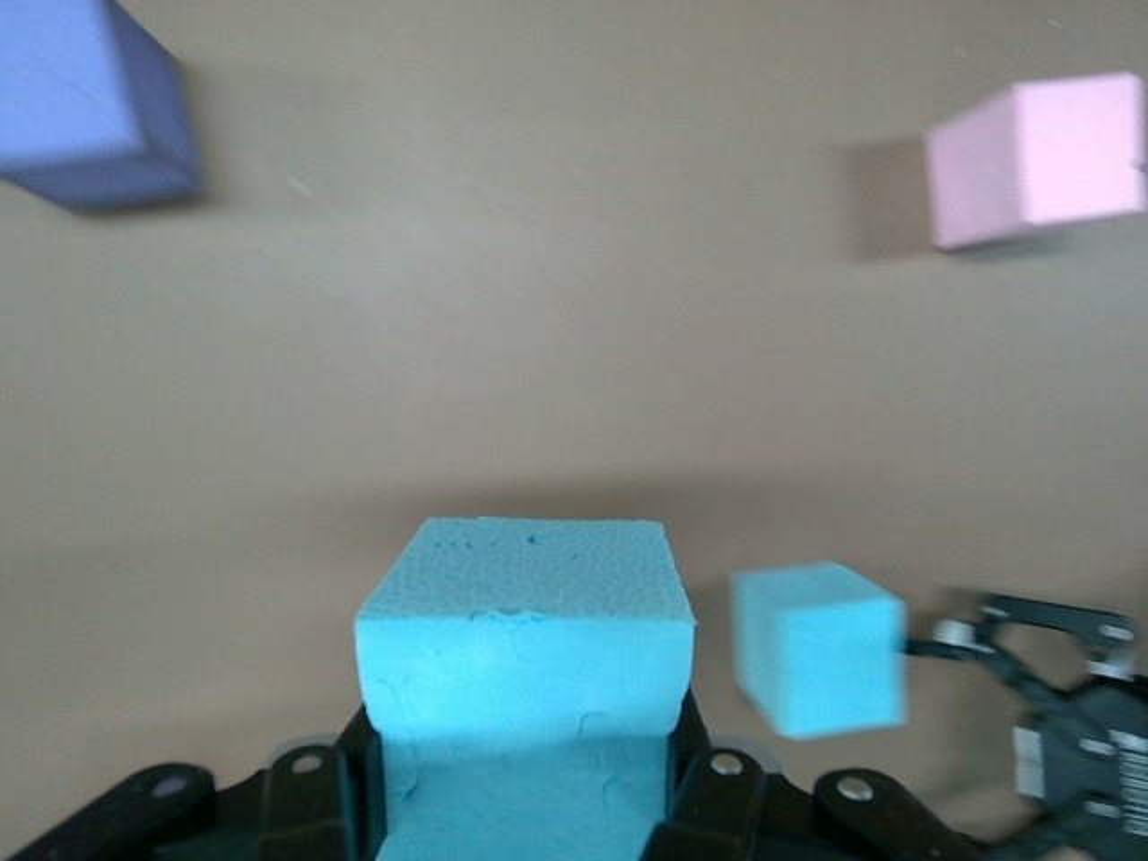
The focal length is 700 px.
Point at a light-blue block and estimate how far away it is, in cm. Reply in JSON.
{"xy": [818, 632], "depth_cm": 31.6}
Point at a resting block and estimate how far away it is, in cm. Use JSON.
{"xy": [94, 112], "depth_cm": 24.6}
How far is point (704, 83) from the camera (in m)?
0.34
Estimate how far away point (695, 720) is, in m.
0.13
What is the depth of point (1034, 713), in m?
0.33
